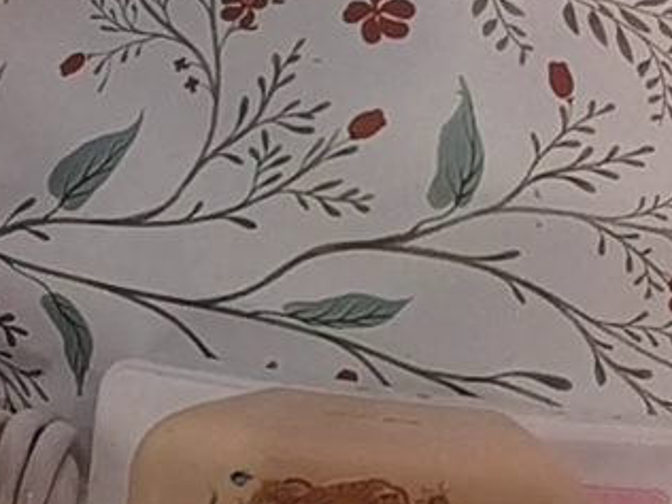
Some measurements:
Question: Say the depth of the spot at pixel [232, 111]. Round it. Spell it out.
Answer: eighteen centimetres

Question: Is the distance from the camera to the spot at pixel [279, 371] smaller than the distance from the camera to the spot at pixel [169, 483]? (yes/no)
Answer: no

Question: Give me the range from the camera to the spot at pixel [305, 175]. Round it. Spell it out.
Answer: seventeen centimetres

